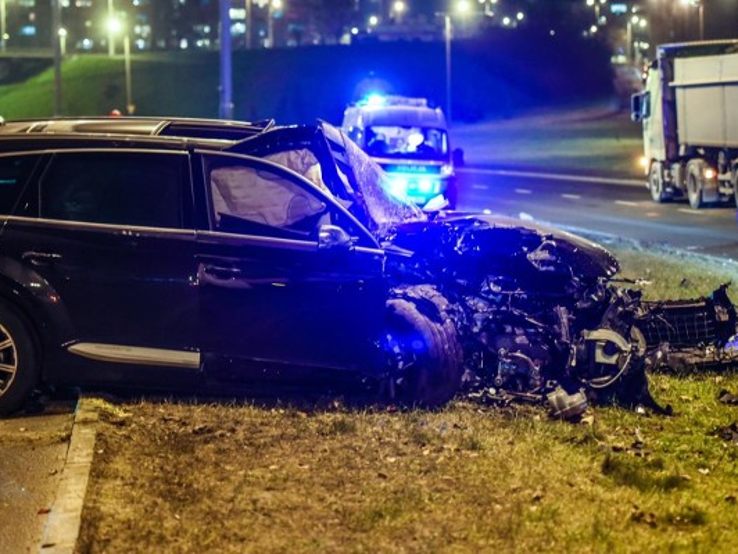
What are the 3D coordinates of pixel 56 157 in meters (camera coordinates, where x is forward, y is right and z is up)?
(7.75, -1.90, 0.73)

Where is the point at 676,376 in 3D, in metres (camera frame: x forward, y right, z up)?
(8.86, 2.15, -0.70)

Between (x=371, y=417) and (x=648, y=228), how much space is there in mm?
17563

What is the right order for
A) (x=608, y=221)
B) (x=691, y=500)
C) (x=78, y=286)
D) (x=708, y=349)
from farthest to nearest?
(x=608, y=221) > (x=708, y=349) > (x=78, y=286) > (x=691, y=500)

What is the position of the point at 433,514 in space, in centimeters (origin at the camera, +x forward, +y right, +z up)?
(560, 28, -105)

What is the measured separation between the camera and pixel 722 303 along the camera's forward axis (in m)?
9.13

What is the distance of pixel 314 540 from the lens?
528cm

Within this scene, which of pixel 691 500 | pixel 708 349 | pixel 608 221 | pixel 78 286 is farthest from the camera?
pixel 608 221

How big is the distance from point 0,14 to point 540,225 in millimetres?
69152

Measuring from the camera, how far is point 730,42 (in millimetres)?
33595

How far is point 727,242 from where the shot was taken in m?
21.4

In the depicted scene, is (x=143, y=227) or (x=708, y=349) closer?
(x=143, y=227)

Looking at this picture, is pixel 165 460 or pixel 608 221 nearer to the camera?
pixel 165 460

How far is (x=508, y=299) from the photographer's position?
8.03 meters

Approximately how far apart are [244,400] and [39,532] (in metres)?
2.42

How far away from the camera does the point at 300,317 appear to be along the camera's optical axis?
7.55 metres

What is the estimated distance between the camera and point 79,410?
736 centimetres

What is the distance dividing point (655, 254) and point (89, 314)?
11.8m

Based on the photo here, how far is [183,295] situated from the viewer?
7476 millimetres

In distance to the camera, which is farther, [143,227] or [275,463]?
[143,227]

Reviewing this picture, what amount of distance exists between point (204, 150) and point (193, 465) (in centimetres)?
217

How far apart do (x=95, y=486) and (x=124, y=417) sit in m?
1.40

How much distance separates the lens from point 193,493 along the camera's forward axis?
233 inches
